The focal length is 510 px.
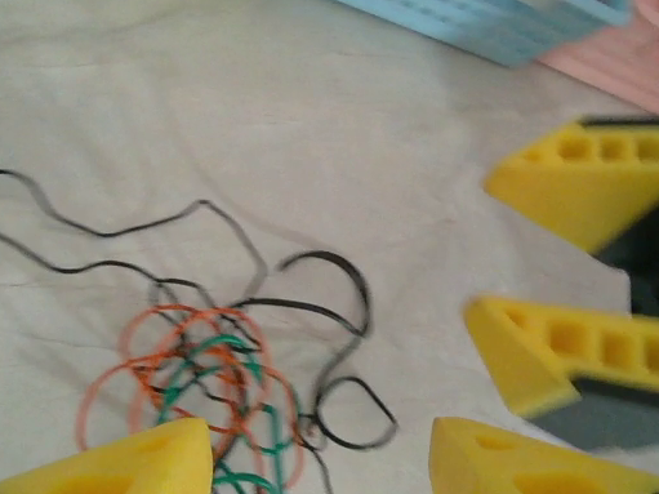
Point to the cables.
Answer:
[214,387]

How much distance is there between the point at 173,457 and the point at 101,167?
185 millimetres

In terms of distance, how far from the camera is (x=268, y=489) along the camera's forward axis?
0.728 feet

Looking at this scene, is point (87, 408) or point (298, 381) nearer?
point (87, 408)

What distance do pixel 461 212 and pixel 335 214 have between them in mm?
94

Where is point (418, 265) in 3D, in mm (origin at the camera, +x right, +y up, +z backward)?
(53, -11, -305)

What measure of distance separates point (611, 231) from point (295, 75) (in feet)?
0.595

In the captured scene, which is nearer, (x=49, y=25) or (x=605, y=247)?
(x=605, y=247)

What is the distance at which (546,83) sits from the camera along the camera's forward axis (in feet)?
1.312

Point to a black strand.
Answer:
(54, 218)

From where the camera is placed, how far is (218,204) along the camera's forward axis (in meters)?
0.251

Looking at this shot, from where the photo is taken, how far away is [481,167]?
1.140ft

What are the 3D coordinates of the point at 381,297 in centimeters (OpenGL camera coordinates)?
(2.9, -2.9, -28.8)

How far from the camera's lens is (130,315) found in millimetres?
221

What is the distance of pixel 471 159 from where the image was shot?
0.344 metres

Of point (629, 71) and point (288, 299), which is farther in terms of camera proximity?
point (629, 71)

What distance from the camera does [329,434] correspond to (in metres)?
0.256

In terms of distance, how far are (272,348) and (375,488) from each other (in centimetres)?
9.3

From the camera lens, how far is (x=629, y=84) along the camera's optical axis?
1.369ft
